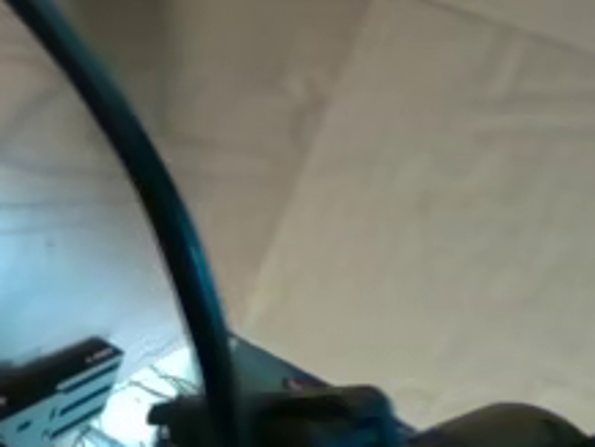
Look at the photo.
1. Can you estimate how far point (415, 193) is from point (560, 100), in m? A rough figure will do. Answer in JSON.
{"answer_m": 0.16}
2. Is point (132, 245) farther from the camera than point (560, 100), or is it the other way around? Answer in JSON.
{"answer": "point (560, 100)"}
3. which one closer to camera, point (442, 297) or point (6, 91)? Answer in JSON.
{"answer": "point (6, 91)"}
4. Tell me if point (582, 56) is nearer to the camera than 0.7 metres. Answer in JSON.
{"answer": false}
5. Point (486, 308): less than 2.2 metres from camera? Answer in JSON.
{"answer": true}
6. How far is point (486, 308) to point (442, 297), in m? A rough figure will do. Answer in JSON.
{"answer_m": 0.04}
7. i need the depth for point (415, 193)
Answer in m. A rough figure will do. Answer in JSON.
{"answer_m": 0.97}
